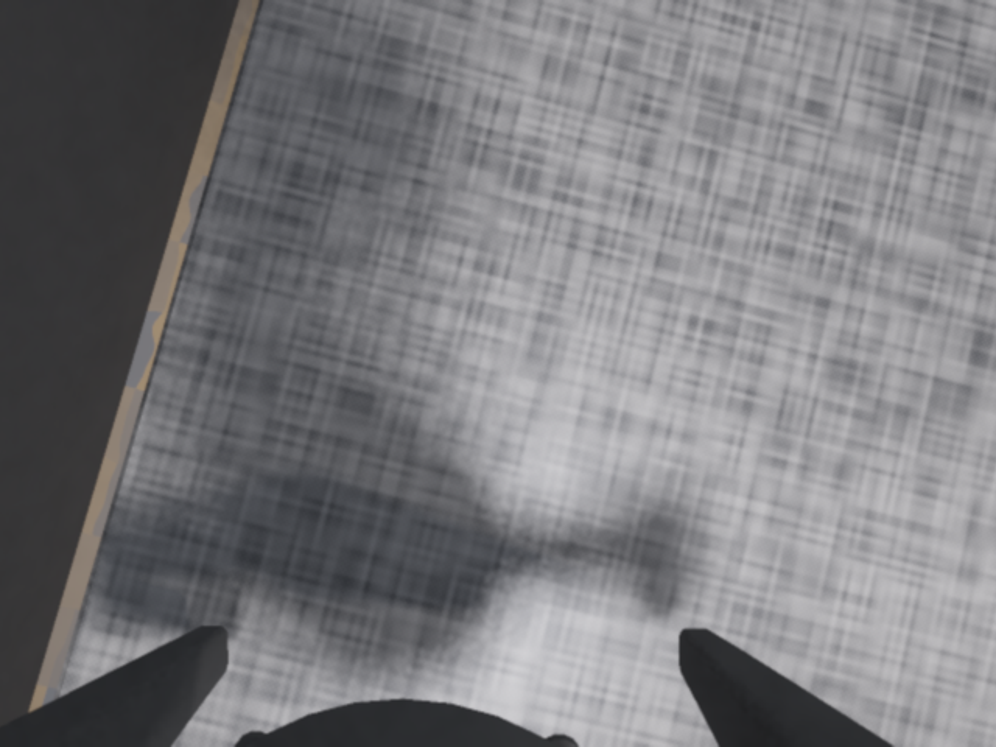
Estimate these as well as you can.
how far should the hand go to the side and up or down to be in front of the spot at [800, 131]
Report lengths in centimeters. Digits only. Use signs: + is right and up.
[+9.2, +12.7]
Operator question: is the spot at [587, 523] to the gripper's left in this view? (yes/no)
No
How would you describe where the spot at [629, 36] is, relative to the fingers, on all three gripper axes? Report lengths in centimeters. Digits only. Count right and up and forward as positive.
[+4.6, +15.1, +3.3]
